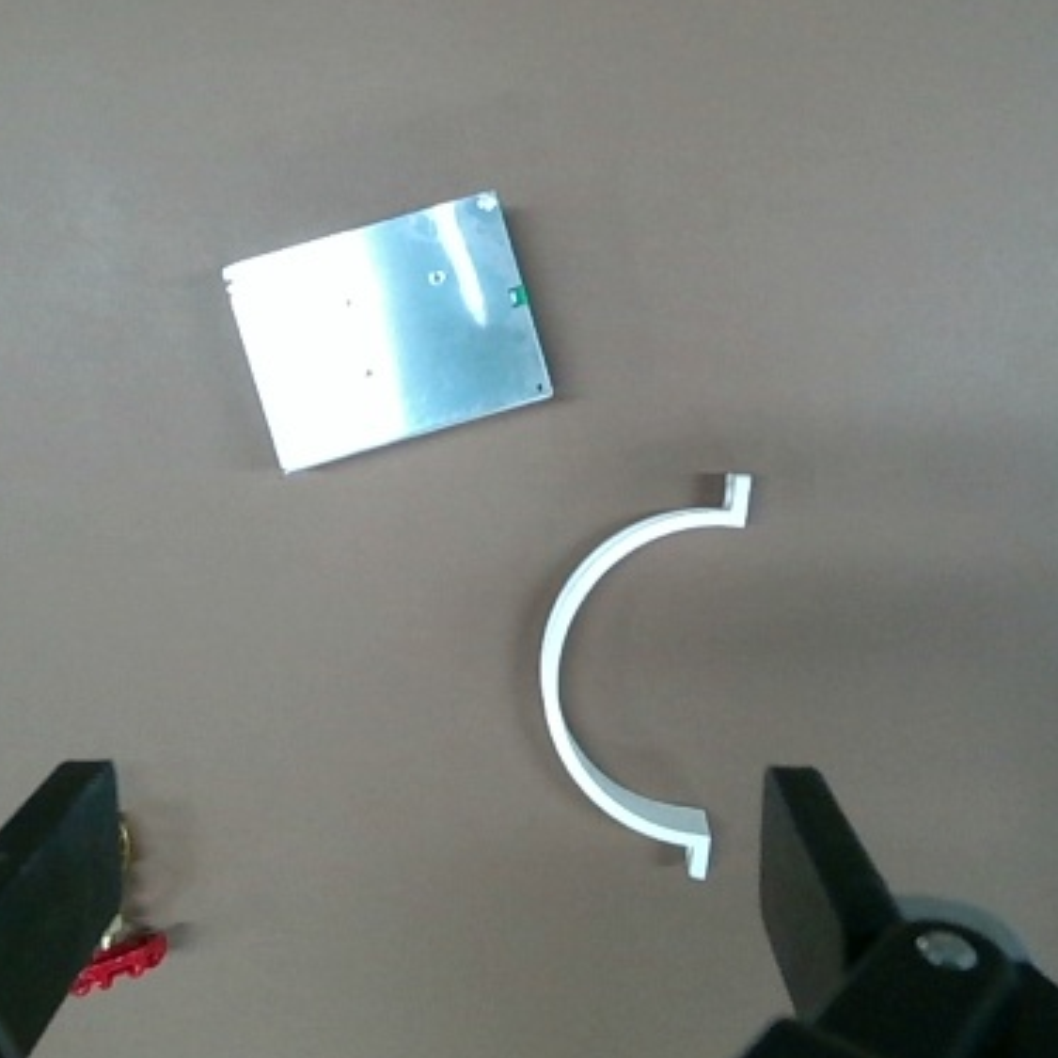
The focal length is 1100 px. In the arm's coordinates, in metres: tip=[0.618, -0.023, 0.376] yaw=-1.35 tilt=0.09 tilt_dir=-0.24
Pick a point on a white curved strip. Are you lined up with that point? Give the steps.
White curved strip: pixel (678, 825)
Spot straight below the gripper: (460, 529)
Gap right in the image ≈ 0.105 m
Gap up in the image ≈ -0.145 m
Image right, in the arm's axes = (cos(yaw), sin(yaw)) = (cos(-1.35), sin(-1.35)) = (0.219, -0.976)
Image up, in the arm's axes = (-sin(yaw), cos(yaw)) = (0.976, 0.219)
Move = gap right × image right + gap up × image up = 0.105 × (0.219, -0.976) + (-0.145) × (0.976, 0.219) = (-0.119, -0.134) m
Goal = tip + move = (0.618, -0.023) + (-0.119, -0.134) = (0.499, -0.157) m
Length of the move = √((-0.119)² + (-0.134)²) = 0.179 m
Lined up (within 0.02 m)? 0.179 ≥ 0.02, so no
